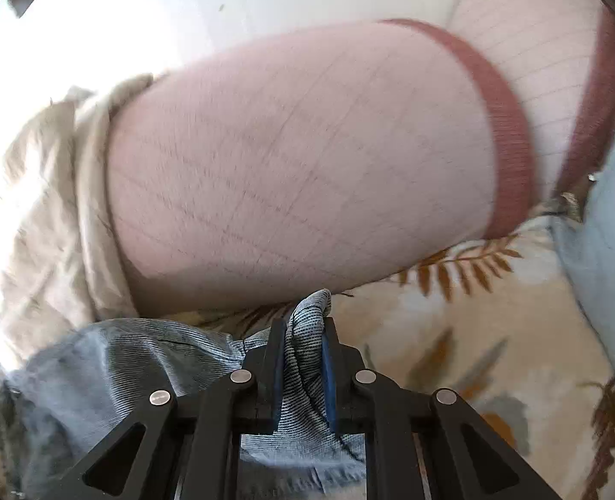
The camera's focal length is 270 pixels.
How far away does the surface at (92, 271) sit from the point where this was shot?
18.5 centimetres
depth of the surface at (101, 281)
19.0 centimetres
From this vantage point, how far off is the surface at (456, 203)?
21.6 centimetres
